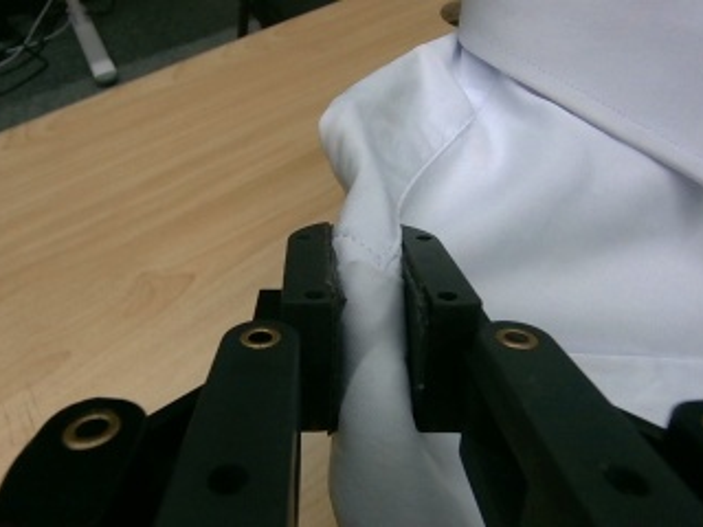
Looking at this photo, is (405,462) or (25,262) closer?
(405,462)

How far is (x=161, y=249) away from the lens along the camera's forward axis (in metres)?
0.247

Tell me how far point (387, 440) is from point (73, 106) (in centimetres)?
34.2

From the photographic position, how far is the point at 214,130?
304 mm

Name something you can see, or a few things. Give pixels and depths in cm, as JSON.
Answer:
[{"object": "fabric", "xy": [367, 330], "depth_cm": 8.9}]

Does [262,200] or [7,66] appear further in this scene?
[7,66]

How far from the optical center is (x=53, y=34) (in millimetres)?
1582

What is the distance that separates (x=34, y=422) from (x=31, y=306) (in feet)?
0.203

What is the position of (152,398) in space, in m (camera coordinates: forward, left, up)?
(0.200, 0.086, -0.058)

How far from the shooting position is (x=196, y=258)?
0.245 m

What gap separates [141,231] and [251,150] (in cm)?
8.5

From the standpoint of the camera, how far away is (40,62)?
1.505 m

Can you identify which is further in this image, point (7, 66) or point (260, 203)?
point (7, 66)

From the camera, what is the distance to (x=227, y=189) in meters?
0.274

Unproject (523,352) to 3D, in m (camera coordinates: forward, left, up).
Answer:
(0.071, -0.025, -0.013)

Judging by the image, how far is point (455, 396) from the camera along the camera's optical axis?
0.083 m

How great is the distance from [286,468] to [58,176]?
0.296 metres

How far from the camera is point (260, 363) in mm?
66
